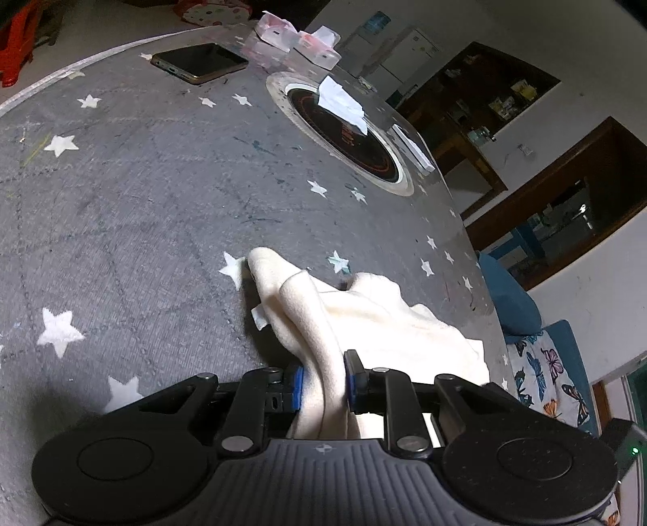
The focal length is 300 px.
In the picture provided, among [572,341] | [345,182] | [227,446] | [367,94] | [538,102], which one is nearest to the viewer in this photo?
[227,446]

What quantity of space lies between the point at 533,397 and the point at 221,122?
154.9 cm

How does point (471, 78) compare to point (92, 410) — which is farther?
point (471, 78)

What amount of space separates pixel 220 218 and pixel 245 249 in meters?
0.028

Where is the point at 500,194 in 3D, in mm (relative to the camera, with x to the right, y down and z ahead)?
(1535, -797, 2234)

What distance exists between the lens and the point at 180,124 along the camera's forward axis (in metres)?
0.212

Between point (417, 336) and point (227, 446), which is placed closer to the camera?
point (227, 446)

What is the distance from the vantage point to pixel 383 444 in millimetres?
60

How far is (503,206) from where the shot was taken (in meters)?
2.178

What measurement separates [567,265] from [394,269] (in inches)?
78.64

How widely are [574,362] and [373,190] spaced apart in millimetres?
1653

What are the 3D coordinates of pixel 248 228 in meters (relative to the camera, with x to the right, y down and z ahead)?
(-0.054, -0.039, 0.204)

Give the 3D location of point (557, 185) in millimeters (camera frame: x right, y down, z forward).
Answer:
(1971, -840, 1888)

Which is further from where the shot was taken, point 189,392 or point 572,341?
point 572,341

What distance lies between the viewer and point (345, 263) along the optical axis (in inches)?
9.99

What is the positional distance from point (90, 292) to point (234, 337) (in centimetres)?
8.2

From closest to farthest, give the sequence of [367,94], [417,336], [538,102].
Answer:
[417,336]
[367,94]
[538,102]

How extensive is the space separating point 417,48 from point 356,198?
453.7 cm

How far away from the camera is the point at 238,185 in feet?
0.718

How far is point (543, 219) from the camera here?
2.941 metres

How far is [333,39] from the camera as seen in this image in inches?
24.14

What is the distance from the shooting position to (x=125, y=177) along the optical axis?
6.08 inches

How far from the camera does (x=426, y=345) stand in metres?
0.224
